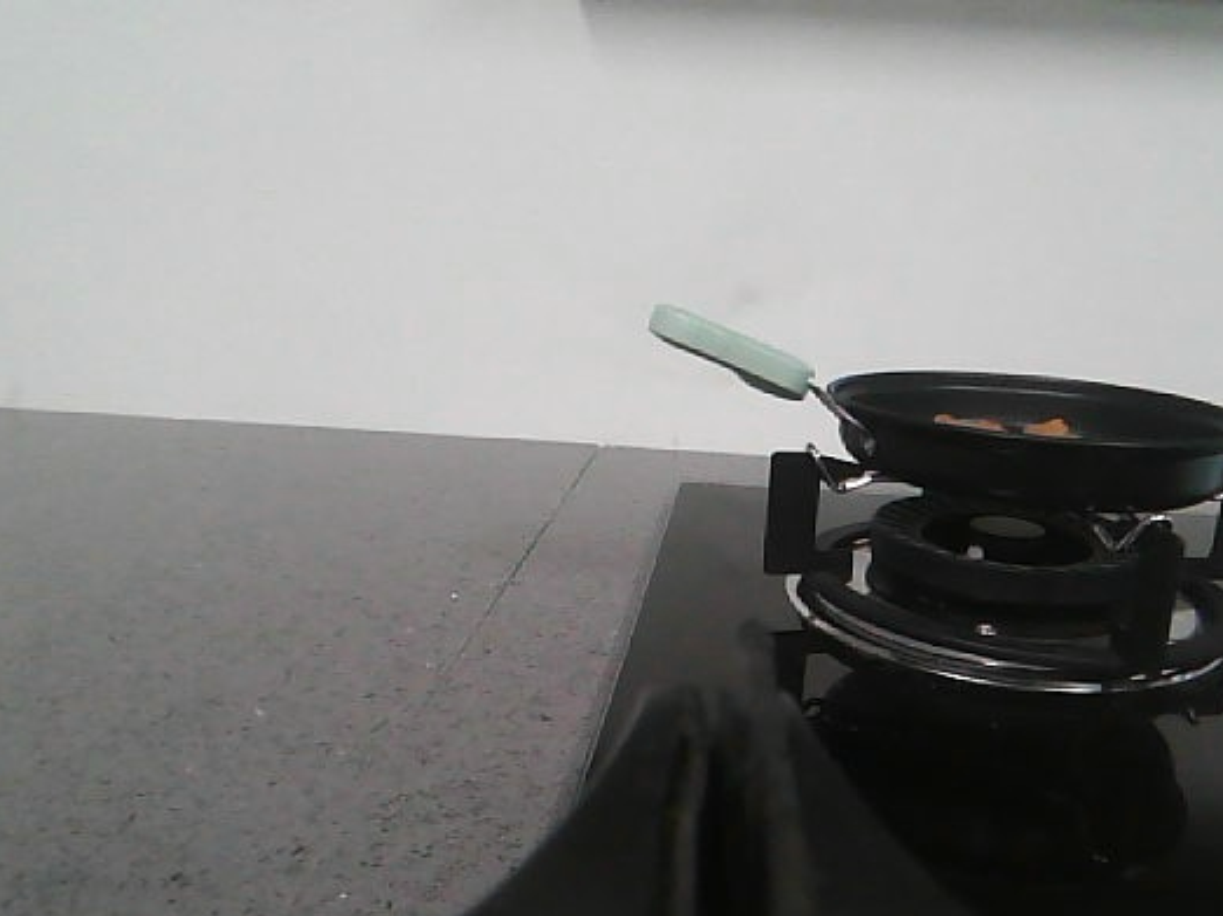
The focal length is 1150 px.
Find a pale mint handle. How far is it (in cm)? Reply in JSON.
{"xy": [760, 364], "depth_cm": 41.3}
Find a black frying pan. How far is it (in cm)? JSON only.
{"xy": [947, 432], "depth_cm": 39.6}
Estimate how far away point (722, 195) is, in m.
0.70
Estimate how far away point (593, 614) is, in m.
0.46
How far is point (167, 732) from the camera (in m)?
0.35
